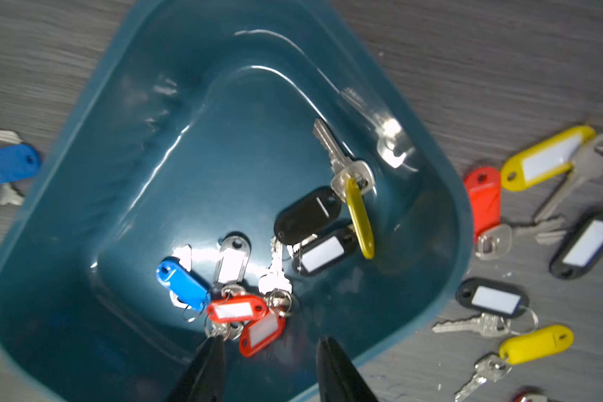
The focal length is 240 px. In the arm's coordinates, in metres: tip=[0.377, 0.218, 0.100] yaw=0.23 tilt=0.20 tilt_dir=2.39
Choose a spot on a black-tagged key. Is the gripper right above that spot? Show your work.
Black-tagged key: at (314, 212)
Where the gripper would land: (292, 251)
Error right in the picture ≈ 0.015 m
Error up in the picture ≈ 0.028 m
Picture right, in the arm's axes = (cos(yaw), sin(yaw)) = (cos(0.23), sin(0.23)) = (0.974, 0.228)
Picture up, in the arm's axes = (-sin(yaw), cos(yaw)) = (-0.228, 0.974)
Move = error right · picture right + error up · picture up = 0.015 · (0.974, 0.228) + 0.028 · (-0.228, 0.974) = (0.008, 0.031) m
Goal = tip + move = (0.377, 0.218) + (0.008, 0.031) = (0.385, 0.249) m
Distance to move = √(0.008² + 0.031²) = 0.032 m
Lined up (within 0.02 m)? 0.032 ≥ 0.02, so no
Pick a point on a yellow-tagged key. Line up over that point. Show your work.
Yellow-tagged key: at (548, 340)
Where the gripper would land: (292, 251)
Error right in the picture ≈ 0.190 m
Error up in the picture ≈ -0.059 m
Picture right, in the arm's axes = (cos(yaw), sin(yaw)) = (cos(0.23), sin(0.23)) = (0.974, 0.228)
Picture up, in the arm's axes = (-sin(yaw), cos(yaw)) = (-0.228, 0.974)
Move = error right · picture right + error up · picture up = 0.190 · (0.974, 0.228) + (-0.059) · (-0.228, 0.974) = (0.199, -0.014) m
Goal = tip + move = (0.377, 0.218) + (0.199, -0.014) = (0.576, 0.204) m
Distance to move = √(0.199² + (-0.014)²) = 0.199 m
Already lined up (within 0.02 m)? 0.199 ≥ 0.02, so no
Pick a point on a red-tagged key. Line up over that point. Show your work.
Red-tagged key: at (264, 330)
Where the gripper would land: (292, 251)
Error right in the picture ≈ -0.019 m
Error up in the picture ≈ -0.060 m
Picture right, in the arm's axes = (cos(yaw), sin(yaw)) = (cos(0.23), sin(0.23)) = (0.974, 0.228)
Picture up, in the arm's axes = (-sin(yaw), cos(yaw)) = (-0.228, 0.974)
Move = error right · picture right + error up · picture up = -0.019 · (0.974, 0.228) + (-0.060) · (-0.228, 0.974) = (-0.005, -0.063) m
Goal = tip + move = (0.377, 0.218) + (-0.005, -0.063) = (0.372, 0.155) m
Distance to move = √((-0.005)² + (-0.063)²) = 0.063 m
Already lined up (within 0.02 m)? 0.063 ≥ 0.02, so no
